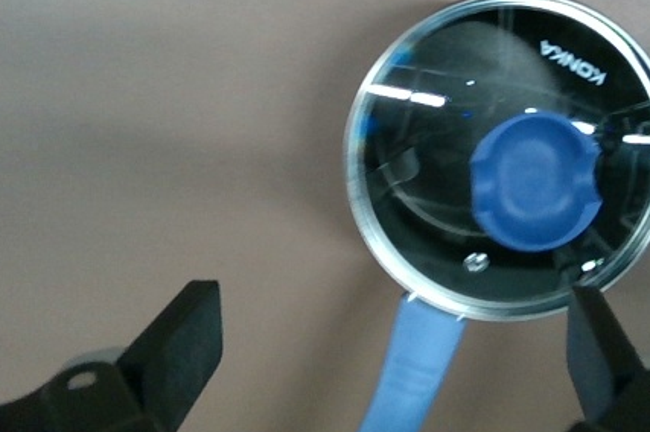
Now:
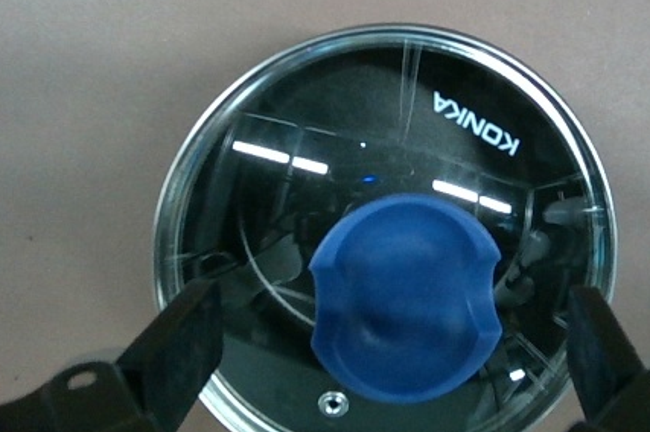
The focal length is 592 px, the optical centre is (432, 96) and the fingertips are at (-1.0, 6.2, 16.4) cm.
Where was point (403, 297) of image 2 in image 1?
[533, 181]
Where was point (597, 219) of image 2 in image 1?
out of view
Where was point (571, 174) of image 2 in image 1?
[643, 99]
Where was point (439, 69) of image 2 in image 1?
[544, 23]
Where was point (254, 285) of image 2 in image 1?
[384, 184]
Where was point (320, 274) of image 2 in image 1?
[477, 167]
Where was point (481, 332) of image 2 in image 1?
[586, 204]
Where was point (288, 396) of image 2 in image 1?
[433, 266]
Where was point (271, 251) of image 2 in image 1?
[396, 160]
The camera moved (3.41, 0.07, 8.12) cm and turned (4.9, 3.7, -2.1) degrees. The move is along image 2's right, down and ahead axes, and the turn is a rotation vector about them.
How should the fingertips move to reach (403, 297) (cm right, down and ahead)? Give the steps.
Same point in image 1: (533, 181)
Lens distortion: small
Corrected for the turn = (533, 181) rotated by (-4.9, -3.7, 2.1) degrees = (491, 235)
Shift in x = 491 − 403 = 88 px
Pixels from centre = 491 − 432 = 59 px
Depth = (focal length × move right − pixels from centre × move ahead) ÷ shift = (592 × 3.41 − 59 × 8.12) ÷ 88 = (2018.72 − 479.08) ÷ 88 = 1539.64 ÷ 88 = 17.5 cm
Right of the camera = (x − centre x) × depth ÷ focal length = (403 − 432) × 17.5 ÷ 592 = -0.9 cm
Down from the camera = (y − centre y) × depth ÷ focal length = (297 − 96) × 17.5 ÷ 592 = 5.9 cm
From the fingertips = (right, down, depth) − fingertips = (-0.9, 5.9, 17.5) − (-1.0, 6.2, 16.4) = (0.1, -0.3, 1.1) cm
If I closed now, would that point be between the fingertips? maybe
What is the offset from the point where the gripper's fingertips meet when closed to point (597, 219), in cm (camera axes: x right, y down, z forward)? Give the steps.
Same point in image 1: out of view, so can't triangulate
Depth ≈ 22.3 cm
Right of the camera = (x − centre x) × depth ÷ focal length = (597 − 432) × 22.3 ÷ 592 = 6.2 cm
Down from the camera = (y − centre y) × depth ÷ focal length = (219 − 96) × 22.3 ÷ 592 = 4.6 cm
From the fingertips = (right, down, depth) − fingertips = (6.2, 4.6, 22.3) − (-1.0, 6.2, 16.4) = (7.2, -1.6, 5.9) cm
If I closed now, would that point be between the fingertips? no
